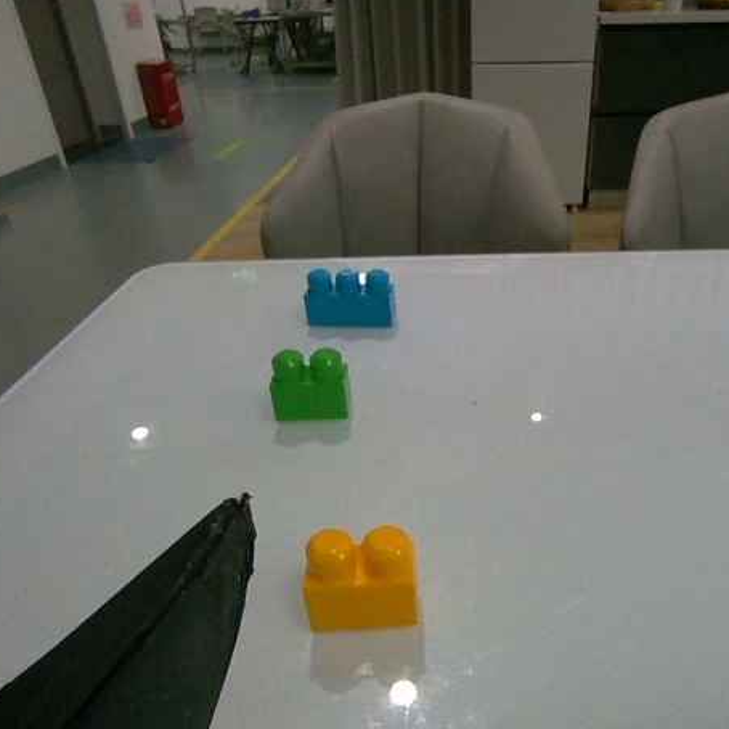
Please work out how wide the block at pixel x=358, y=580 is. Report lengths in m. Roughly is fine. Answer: 0.06 m.
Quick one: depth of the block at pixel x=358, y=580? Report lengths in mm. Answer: 356 mm.
